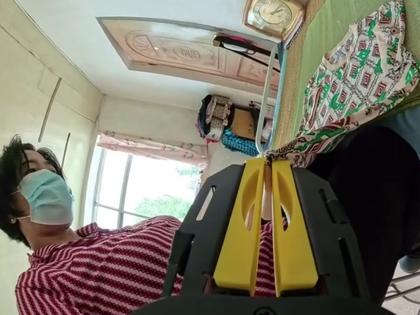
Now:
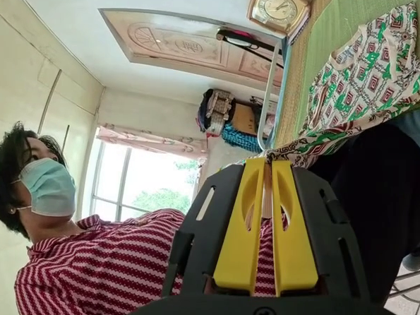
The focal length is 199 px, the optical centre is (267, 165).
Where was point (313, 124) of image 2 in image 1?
[309, 125]
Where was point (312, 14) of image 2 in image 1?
[306, 18]
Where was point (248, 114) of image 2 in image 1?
[247, 119]
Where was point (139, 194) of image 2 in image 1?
[141, 201]
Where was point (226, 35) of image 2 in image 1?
[223, 41]
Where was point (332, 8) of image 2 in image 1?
[325, 10]
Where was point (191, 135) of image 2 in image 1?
[191, 141]
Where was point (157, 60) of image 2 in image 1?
[155, 67]
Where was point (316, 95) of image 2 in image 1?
[311, 97]
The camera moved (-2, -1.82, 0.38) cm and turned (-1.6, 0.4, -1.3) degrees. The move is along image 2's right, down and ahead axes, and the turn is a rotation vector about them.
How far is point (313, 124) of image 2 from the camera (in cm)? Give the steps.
In image 1: (309, 125)
Lens distortion: small
Corrected for the turn = (309, 125) rotated by (1.6, -0.4, 1.3) degrees = (309, 120)
Shift in x = 309 − 313 = -4 px, too small to triangulate
Estimated depth ≈ 83.1 cm
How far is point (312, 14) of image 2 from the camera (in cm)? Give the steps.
In image 1: (306, 18)
Lens distortion: too large to triangulate
Estimated depth ≈ 112.4 cm
